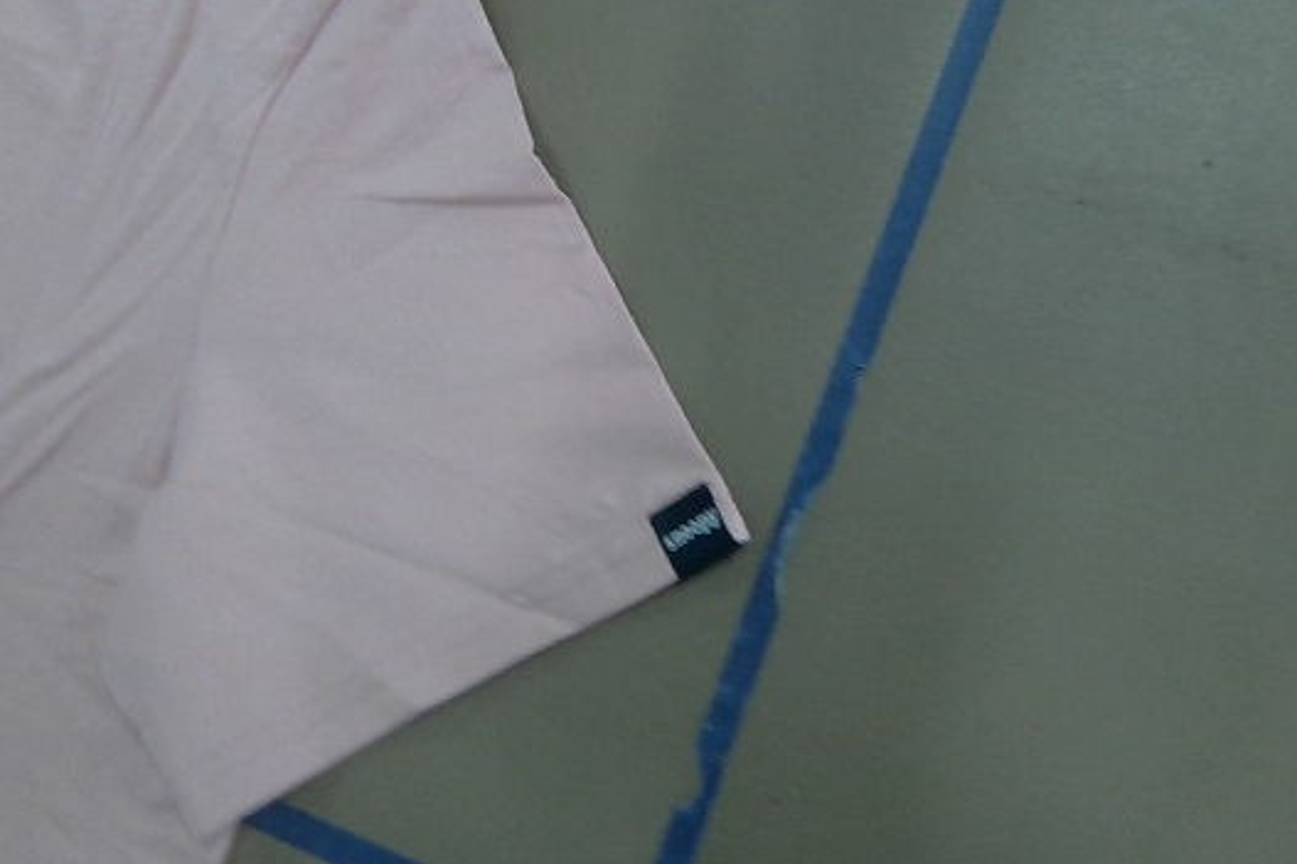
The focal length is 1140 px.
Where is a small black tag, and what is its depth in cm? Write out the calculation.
Pixel: (695, 528)
Opposite edges: (677, 504), (711, 564)
Size in the image = √((711 − 677)² + (564 − 504)²) = 69 px
Physical size ≈ 1.9 cm
Distance = focal length × physical size ÷ size in the image = 1140 × 1.9 ÷ 69 = 31.4 cm
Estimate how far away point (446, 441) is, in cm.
33.2
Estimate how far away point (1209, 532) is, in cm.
30.9
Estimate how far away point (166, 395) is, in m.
0.34
